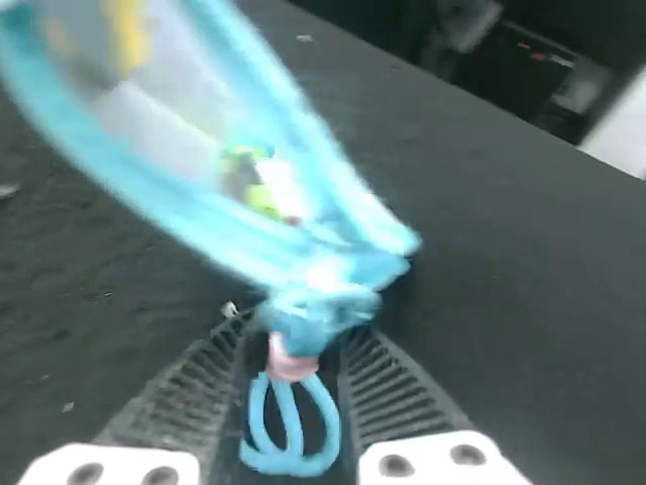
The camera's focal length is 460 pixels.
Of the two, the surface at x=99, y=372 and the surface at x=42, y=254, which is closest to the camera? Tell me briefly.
The surface at x=99, y=372.
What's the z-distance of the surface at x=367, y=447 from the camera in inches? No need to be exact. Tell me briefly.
I'd estimate 3 inches.
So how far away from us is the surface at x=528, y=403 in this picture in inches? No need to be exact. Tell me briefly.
Somewhere near 9 inches.
